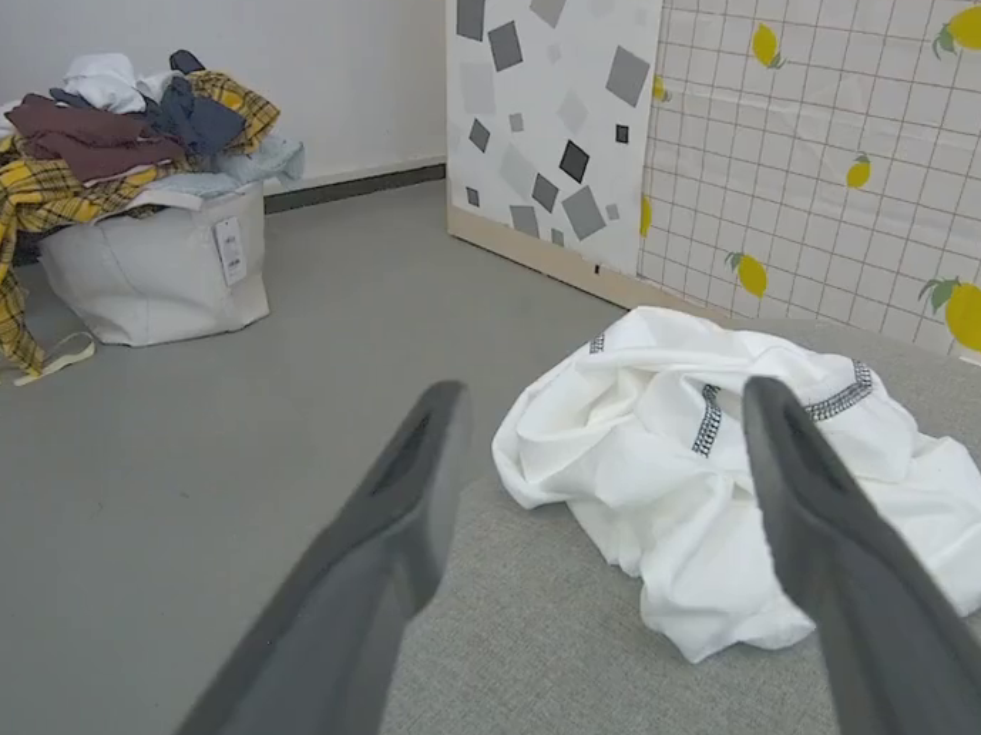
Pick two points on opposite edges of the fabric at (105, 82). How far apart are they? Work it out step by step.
Real size ~ 10.6 cm
Opposite edges: (63, 82), (137, 82)
Size in pixels = 137 - 63 = 74 px
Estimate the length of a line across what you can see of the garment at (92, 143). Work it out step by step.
Real size ~ 10.4 cm
Opposite edges: (85, 182), (99, 112)
Size in pixels = sqrt((99 - 85)**2 + (182 - 112)**2) = 71 px
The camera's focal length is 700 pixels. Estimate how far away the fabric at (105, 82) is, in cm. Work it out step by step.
Depth = focal length * real size / size in pixels = 700 * 10.6 / 74 = 100.3 cm
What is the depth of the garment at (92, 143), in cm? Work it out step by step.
Depth = focal length * real size / size in pixels = 700 * 10.4 / 71 = 102.5 cm
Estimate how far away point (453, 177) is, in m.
1.611
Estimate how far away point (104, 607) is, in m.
0.759
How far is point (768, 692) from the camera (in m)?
0.258
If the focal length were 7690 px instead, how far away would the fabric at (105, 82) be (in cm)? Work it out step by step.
Depth = focal length * real size / size in pixels = 7690 * 10.6 / 74 = 1101.5 cm
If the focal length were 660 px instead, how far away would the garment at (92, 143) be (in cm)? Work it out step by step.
Depth = focal length * real size / size in pixels = 660 * 10.4 / 71 = 96.7 cm
